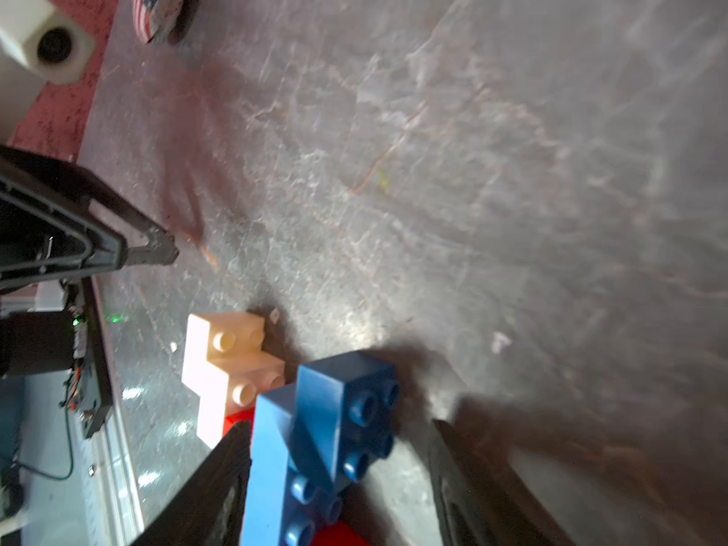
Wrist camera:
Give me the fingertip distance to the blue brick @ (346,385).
The blue brick @ (346,385) is 2 centimetres away.
